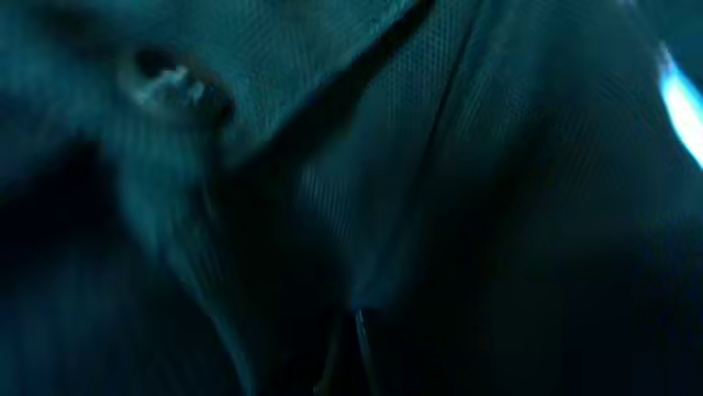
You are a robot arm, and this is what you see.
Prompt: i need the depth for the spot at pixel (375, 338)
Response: about 0.075 m

